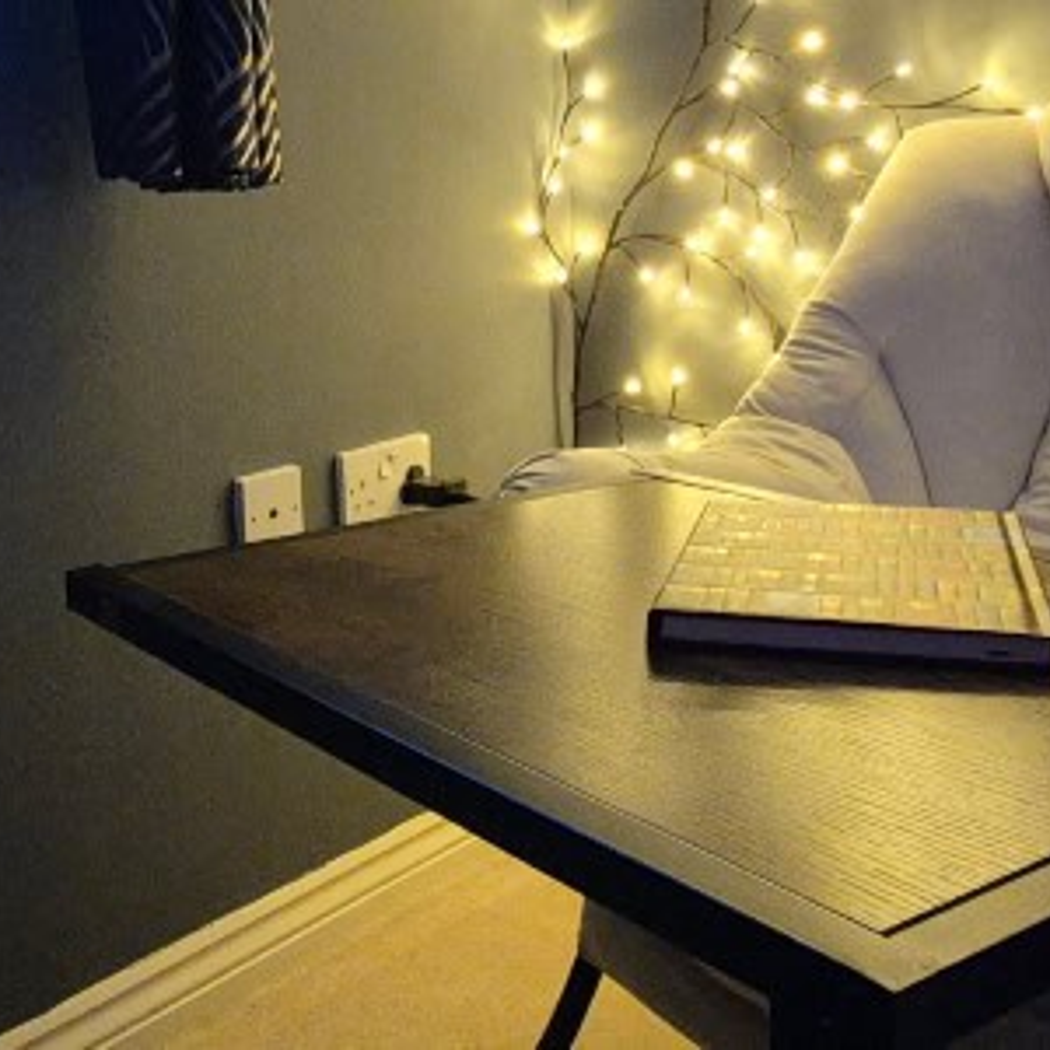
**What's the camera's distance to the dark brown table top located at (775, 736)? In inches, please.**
38.6in

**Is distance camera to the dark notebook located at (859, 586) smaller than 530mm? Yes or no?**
no

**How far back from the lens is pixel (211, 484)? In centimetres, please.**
194.9cm

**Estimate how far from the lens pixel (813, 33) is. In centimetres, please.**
218.7cm

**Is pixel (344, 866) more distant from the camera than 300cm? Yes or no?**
no

